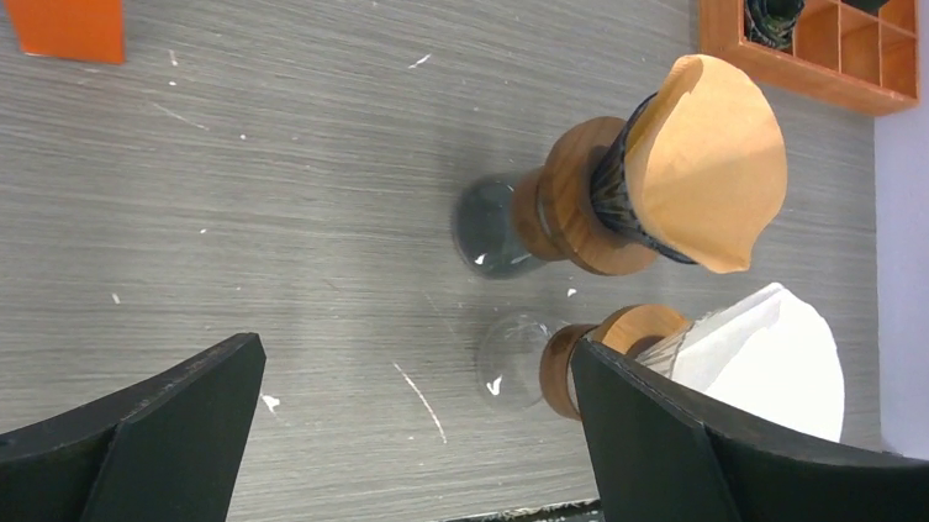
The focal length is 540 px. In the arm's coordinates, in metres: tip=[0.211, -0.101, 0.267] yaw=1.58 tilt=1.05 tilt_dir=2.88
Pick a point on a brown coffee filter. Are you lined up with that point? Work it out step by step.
Brown coffee filter: pixel (705, 141)
Going straight down, the gripper lands at: (267, 349)
Offset right in the picture ≈ 0.163 m
Offset up in the picture ≈ 0.099 m
Picture right, in the arm's axes = (cos(yaw), sin(yaw)) = (cos(1.58), sin(1.58)) = (-0.009, 1.000)
Picture up, in the arm's axes = (-sin(yaw), cos(yaw)) = (-1.000, -0.009)
Move = offset right × picture right + offset up × picture up = 0.163 × (-0.009, 1.000) + 0.099 × (-1.000, -0.009) = (-0.100, 0.162) m
New position = tip + move = (0.211, -0.101) + (-0.100, 0.162) = (0.111, 0.061) m
Length of the move = √((-0.100)² + 0.162²) = 0.190 m
Lined up (within 0.02 m)? 0.190 ≥ 0.02, so no
